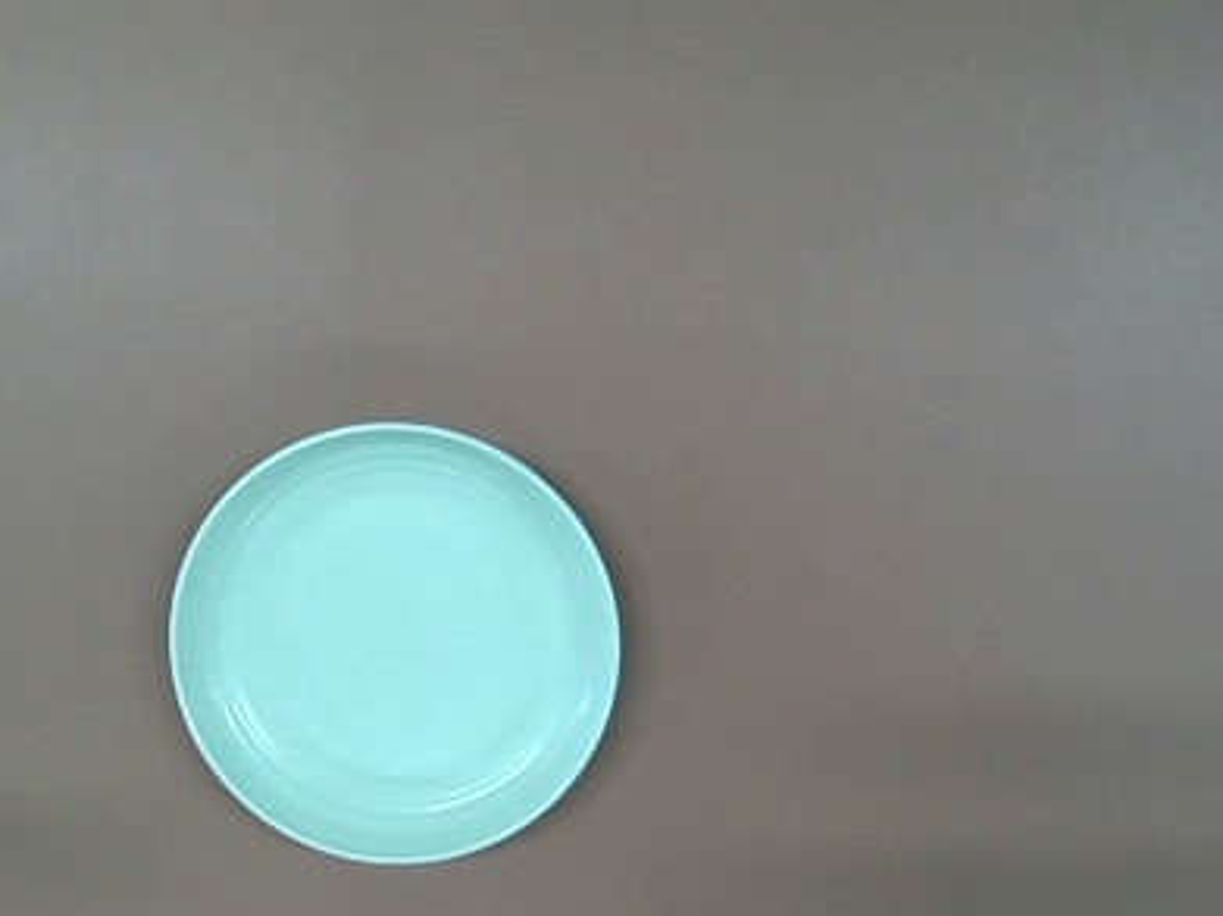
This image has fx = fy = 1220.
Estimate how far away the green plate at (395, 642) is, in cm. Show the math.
Physical size ≈ 19.8 cm
Edges: (170, 644), (617, 644)
Size in the image = 617 - 170 = 447 px
Distance = focal length × physical size / size in the image = 1220 × 19.8 / 447 = 54.0 cm
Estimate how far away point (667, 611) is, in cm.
55.2
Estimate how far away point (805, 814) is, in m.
0.567
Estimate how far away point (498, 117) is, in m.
0.516
